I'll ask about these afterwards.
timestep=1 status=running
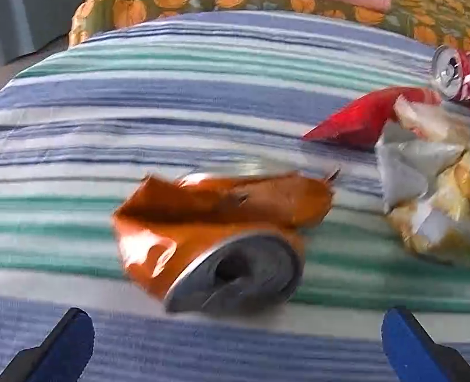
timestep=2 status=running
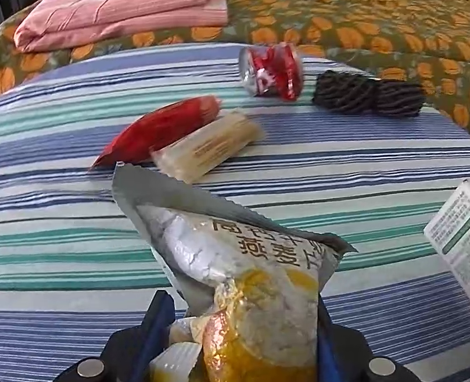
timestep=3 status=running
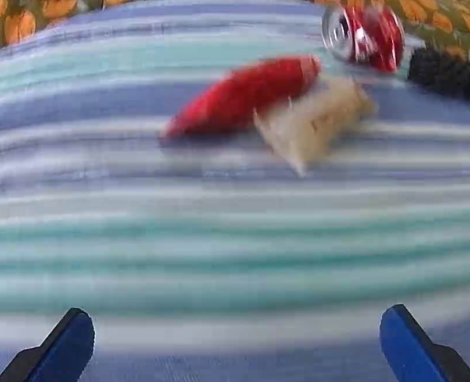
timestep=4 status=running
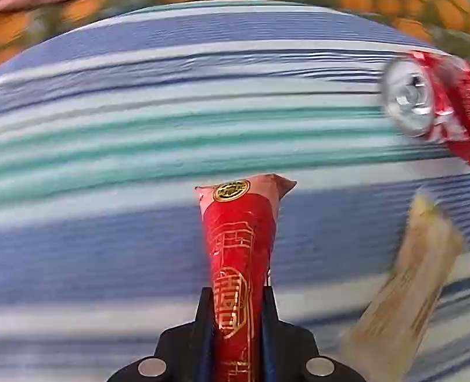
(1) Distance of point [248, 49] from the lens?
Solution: Roughly 25.8 cm.
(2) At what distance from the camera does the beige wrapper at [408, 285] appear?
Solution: Close to 13.3 cm.
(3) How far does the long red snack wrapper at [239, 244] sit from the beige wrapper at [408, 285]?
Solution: About 7.8 cm.
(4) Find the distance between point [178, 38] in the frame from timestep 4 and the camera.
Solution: I'd say 26.1 cm.
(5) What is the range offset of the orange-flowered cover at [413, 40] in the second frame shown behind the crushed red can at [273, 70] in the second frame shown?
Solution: by 23.9 cm
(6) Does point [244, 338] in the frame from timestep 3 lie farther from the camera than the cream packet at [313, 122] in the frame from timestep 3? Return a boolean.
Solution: False
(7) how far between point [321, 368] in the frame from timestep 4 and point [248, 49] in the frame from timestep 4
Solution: 23.7 cm or so.
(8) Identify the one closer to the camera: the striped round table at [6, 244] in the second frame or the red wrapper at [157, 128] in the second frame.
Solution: The striped round table is closer.
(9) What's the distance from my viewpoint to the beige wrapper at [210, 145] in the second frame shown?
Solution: About 26.8 cm.
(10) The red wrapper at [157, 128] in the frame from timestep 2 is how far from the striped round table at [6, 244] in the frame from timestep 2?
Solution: Best guess: 14.7 cm.
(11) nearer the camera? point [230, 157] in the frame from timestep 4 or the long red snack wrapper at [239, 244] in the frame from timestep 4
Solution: The long red snack wrapper at [239, 244] in the frame from timestep 4 is closer to the camera.
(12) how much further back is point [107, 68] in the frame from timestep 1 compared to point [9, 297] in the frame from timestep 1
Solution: Something like 15.0 cm.
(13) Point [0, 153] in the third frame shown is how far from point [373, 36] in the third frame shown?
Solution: 29.3 cm or so.
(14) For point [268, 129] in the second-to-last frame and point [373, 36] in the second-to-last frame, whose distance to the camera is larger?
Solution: Point [373, 36] in the second-to-last frame lies farther out.
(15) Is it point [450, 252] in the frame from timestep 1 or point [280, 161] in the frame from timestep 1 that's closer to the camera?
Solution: Point [450, 252] in the frame from timestep 1, I think.
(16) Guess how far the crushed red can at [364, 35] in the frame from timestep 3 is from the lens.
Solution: It's about 25.9 cm away.
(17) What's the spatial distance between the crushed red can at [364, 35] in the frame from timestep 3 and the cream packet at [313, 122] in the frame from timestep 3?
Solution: I get 12.2 cm.
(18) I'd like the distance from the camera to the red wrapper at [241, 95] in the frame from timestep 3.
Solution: Somewhere near 20.4 cm.
